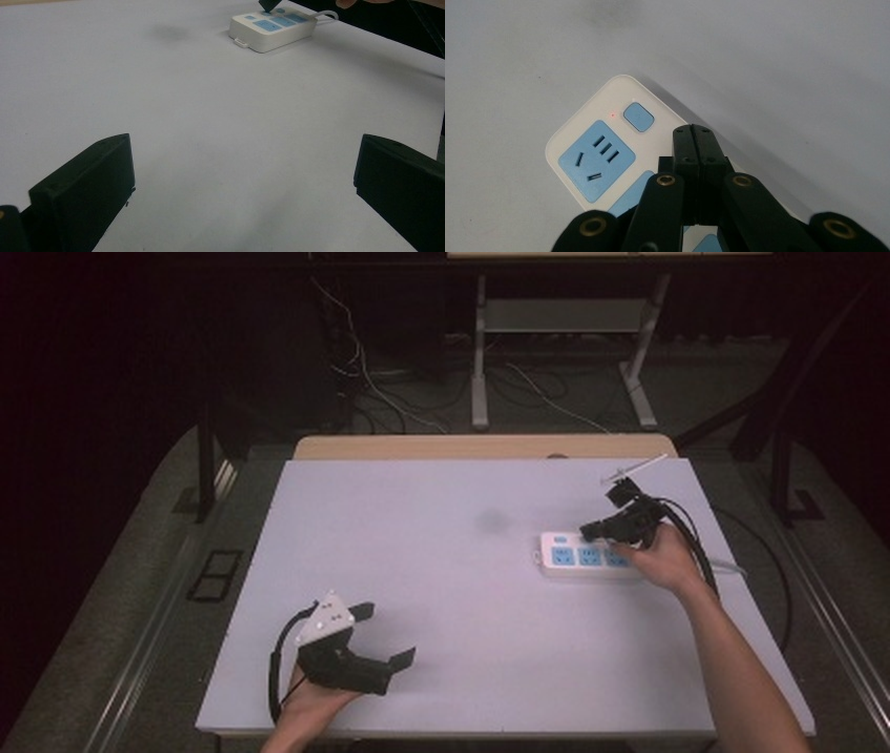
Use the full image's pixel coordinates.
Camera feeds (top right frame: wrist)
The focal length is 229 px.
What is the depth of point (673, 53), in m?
0.168
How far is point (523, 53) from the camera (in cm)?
19.7
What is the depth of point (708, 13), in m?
0.173
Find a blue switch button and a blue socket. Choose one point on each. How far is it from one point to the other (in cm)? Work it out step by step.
Blue switch button: pixel (638, 116), depth ≈ 12.7 cm
Blue socket: pixel (595, 160), depth ≈ 12.3 cm
Gap across the image ≈ 3.3 cm
Depth gap = 12.7 − 12.3 = 0.4 cm
Distance = √(gap across the image² + depth gap²) = √(3.3² + 0.4²) = 3.3 cm
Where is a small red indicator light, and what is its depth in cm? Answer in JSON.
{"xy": [612, 114], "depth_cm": 13.0}
